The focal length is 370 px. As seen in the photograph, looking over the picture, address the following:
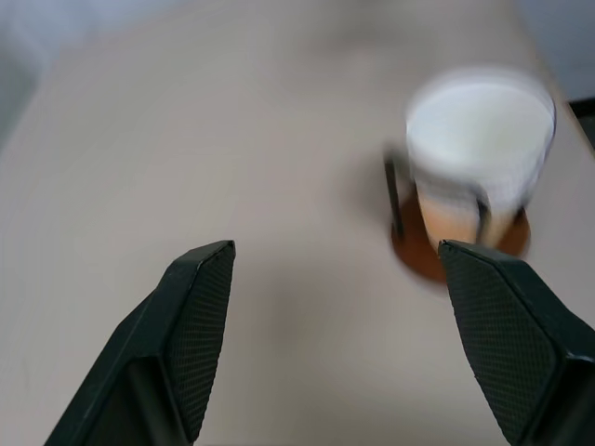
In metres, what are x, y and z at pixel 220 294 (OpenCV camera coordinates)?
(-0.019, 0.017, 0.091)

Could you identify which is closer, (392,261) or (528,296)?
(528,296)

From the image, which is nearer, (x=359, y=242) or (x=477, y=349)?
(x=477, y=349)

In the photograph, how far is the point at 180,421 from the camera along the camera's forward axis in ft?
0.218

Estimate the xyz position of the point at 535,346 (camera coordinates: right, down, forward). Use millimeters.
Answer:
(42, 21, 63)

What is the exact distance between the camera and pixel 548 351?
6.1 cm

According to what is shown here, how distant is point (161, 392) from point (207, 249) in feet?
0.120

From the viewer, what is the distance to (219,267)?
0.294 ft

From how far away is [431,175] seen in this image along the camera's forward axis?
0.668 feet

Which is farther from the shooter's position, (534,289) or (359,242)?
(359,242)

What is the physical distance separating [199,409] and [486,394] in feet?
0.205

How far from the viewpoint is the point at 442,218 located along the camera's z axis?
0.223 meters

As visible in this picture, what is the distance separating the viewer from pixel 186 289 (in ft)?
0.230

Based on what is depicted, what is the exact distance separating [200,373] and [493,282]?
6.4 centimetres

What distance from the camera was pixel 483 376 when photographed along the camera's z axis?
0.267 ft

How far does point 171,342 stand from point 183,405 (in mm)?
14

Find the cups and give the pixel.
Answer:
(481, 148)

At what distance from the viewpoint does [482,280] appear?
0.081 metres
